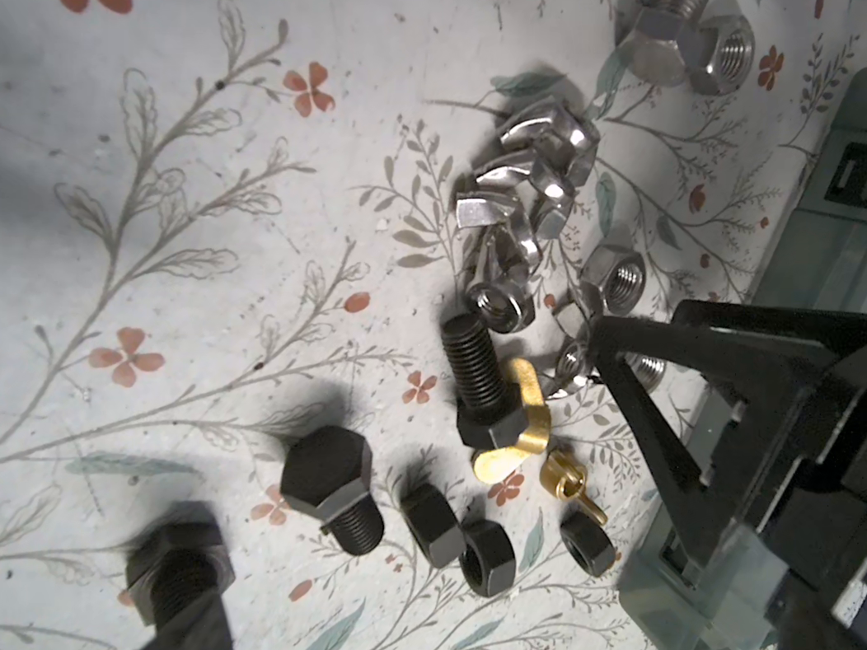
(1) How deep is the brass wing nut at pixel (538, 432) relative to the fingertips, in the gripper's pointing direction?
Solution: Approximately 4.0 inches.
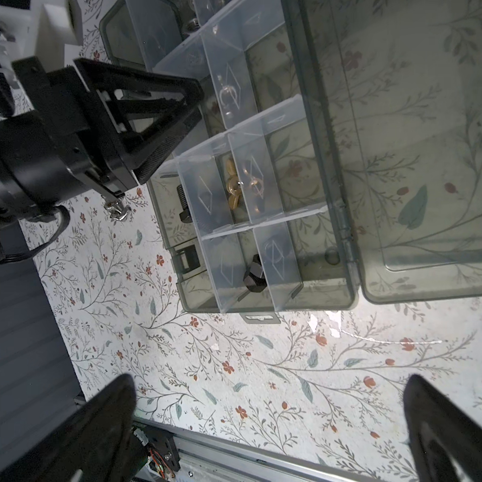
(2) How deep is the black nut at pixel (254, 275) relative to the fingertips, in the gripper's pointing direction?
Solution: Approximately 6.7 inches.
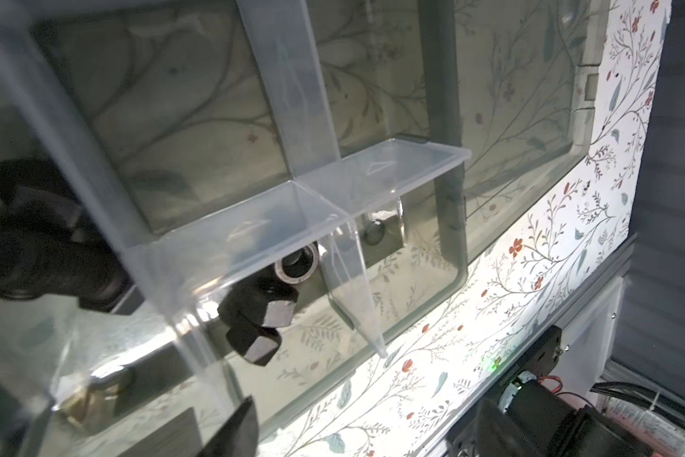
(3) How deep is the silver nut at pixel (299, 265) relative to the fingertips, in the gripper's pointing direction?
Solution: Approximately 3.1 inches.
